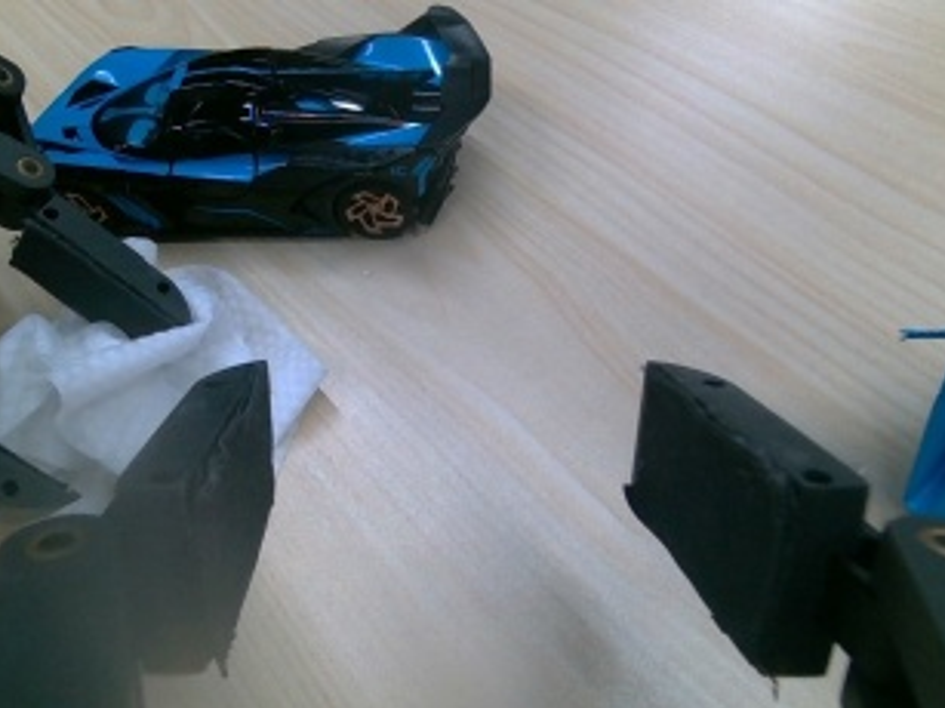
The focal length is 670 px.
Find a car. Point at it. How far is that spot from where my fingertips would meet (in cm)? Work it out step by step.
Where the fingertips would meet: at (449, 407), depth ≈ 11.2 cm
Car: at (293, 143), depth ≈ 18.4 cm
Ahead = object depth − fingertip depth = 18.4 − 11.2 = 7.2 cm
Right of the fingertips ≈ -3.7 cm
Down from the fingertips ≈ -6.9 cm
Distance = √(ahead² + right² + down²) = √(7.2² + (-3.7)² + (-6.9)²) = 10.6 cm
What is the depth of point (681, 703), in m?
0.13
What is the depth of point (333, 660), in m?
0.14
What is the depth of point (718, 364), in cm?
16.6
